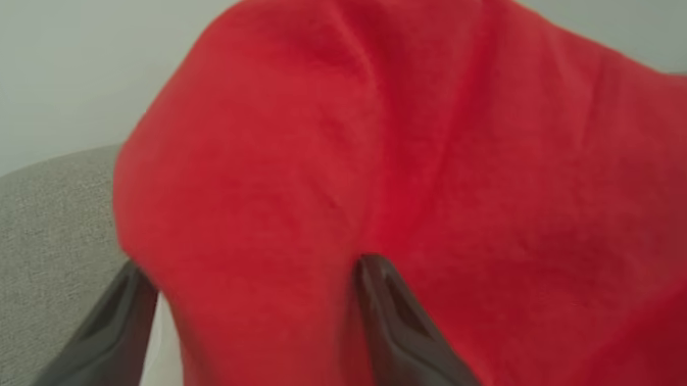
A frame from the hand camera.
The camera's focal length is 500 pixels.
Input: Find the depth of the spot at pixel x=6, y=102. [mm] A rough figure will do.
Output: 343
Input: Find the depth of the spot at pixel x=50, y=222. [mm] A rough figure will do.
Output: 227
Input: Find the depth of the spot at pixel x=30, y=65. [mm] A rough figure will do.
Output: 337
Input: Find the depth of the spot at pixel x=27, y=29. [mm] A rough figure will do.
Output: 325
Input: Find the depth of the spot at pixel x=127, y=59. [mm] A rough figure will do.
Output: 366
